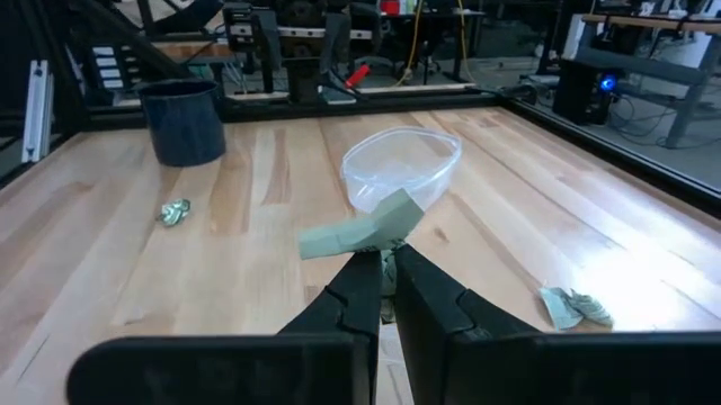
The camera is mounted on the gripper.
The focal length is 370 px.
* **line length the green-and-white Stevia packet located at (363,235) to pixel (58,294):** 28.3 cm
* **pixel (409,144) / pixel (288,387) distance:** 43.9 cm
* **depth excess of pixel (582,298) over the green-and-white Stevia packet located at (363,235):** 14.7 cm
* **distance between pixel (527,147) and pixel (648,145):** 278.3 cm
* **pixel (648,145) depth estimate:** 258.2 cm
